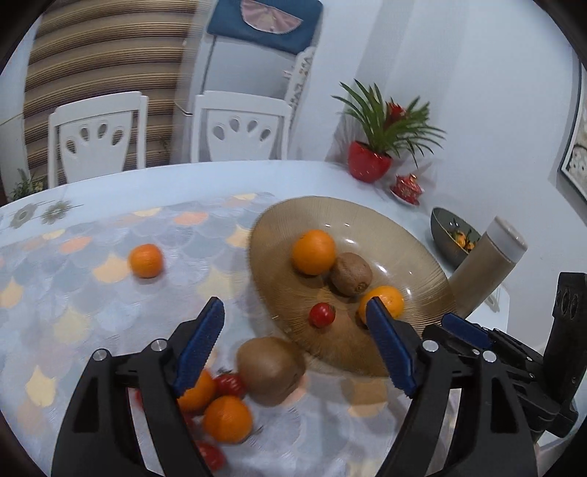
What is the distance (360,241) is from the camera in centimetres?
35.0

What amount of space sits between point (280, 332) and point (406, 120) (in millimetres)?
682

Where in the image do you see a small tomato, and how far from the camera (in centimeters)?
(322, 315), 23.4 centimeters

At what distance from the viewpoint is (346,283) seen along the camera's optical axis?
0.273 m

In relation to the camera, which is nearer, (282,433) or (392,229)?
(282,433)

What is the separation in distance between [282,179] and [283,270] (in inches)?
12.74

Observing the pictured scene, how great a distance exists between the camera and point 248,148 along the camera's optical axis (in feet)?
2.451

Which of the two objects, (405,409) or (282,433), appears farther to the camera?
(405,409)

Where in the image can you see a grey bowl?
(453, 235)

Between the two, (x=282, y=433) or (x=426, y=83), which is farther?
(x=426, y=83)

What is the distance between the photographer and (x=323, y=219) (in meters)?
0.342

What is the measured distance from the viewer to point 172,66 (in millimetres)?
1028

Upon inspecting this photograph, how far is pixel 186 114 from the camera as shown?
86.6 centimetres

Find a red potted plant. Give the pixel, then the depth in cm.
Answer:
(369, 161), 66.1 cm

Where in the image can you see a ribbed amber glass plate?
[279,228]

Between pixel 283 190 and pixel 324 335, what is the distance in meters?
0.346

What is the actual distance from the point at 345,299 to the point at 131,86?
1737mm

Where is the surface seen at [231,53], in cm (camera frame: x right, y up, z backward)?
(-28.6, 85.9, -74.0)

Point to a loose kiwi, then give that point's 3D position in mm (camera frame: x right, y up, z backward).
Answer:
(270,371), at (-18, -97, -150)

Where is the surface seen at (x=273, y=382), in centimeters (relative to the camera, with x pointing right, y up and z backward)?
(-1.6, -10.7, -14.9)

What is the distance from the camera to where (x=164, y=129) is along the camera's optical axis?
1.309 m

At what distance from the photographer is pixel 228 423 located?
12.0 cm
